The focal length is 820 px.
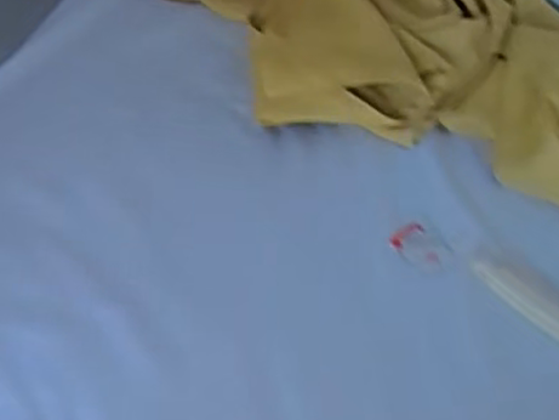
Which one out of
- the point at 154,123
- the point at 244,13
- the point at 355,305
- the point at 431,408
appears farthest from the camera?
the point at 244,13

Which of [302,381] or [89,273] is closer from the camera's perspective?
[302,381]

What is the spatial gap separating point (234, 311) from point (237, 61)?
0.990 feet

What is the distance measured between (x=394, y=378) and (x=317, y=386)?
0.183 feet

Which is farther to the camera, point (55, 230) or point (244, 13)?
point (244, 13)

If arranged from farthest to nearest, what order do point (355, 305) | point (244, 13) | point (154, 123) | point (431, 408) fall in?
point (244, 13), point (154, 123), point (355, 305), point (431, 408)

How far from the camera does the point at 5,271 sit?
26.25 inches

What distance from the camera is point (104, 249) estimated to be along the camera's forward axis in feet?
2.224

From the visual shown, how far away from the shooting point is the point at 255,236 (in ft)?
2.247

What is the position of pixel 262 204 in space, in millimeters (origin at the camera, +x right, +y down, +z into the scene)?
(-14, -5, 708)

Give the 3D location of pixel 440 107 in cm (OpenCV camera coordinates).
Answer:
(15.5, -9.9, 77.1)

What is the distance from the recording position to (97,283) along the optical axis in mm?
656

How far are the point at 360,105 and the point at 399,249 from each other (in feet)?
0.501

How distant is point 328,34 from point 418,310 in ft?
0.925

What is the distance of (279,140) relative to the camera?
760 millimetres

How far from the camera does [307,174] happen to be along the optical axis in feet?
2.395

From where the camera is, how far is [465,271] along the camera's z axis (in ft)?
2.126

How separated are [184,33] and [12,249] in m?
0.332

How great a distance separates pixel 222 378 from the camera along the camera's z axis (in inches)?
23.46

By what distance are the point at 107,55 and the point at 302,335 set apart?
1.433 feet

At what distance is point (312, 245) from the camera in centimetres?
67.6

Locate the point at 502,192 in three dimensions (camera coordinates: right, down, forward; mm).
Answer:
(197, -16, 707)

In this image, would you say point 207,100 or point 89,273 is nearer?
point 89,273
